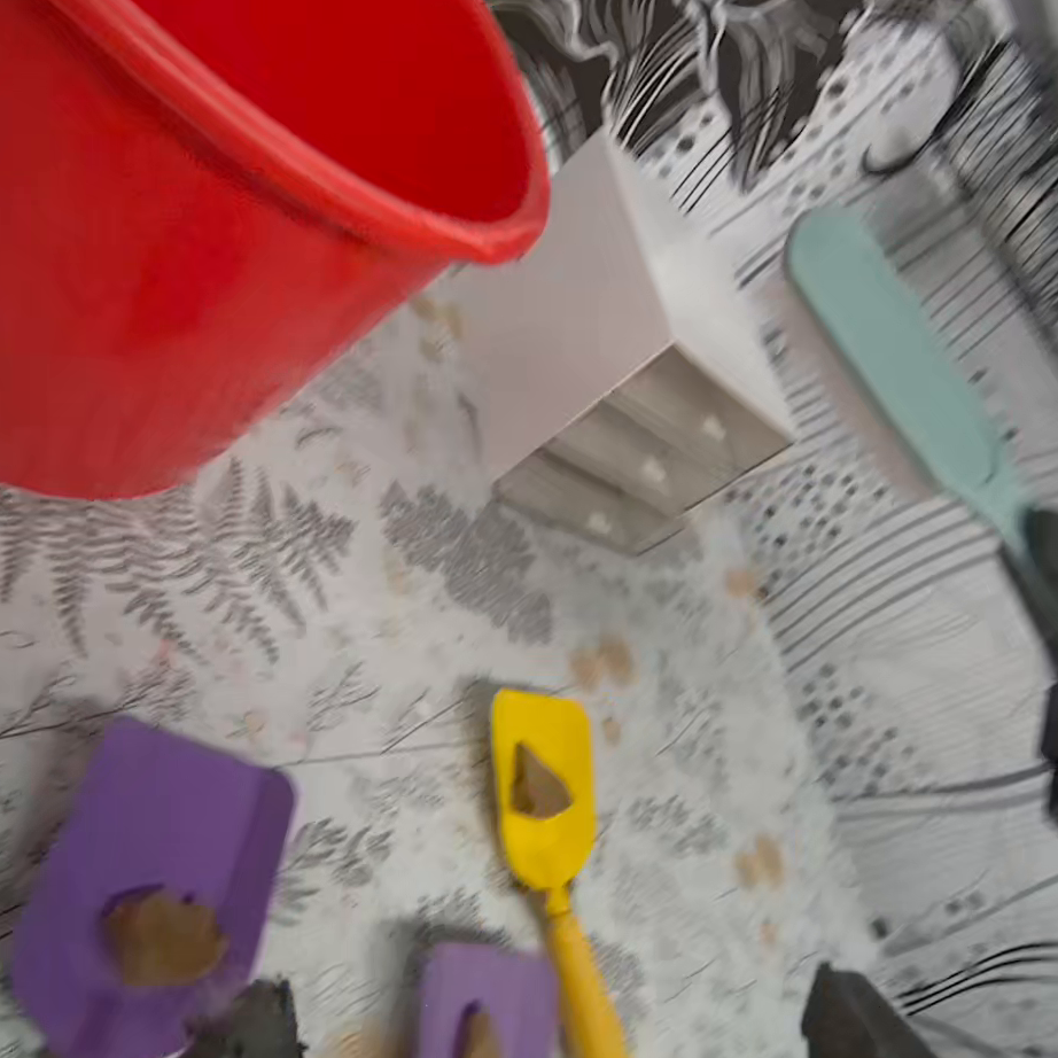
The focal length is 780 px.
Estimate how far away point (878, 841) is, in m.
0.711
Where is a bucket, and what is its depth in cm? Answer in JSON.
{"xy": [140, 123], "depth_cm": 15.9}
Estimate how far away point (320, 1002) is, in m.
0.277
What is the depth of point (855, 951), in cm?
60.2
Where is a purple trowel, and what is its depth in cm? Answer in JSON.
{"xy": [178, 821], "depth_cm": 25.6}
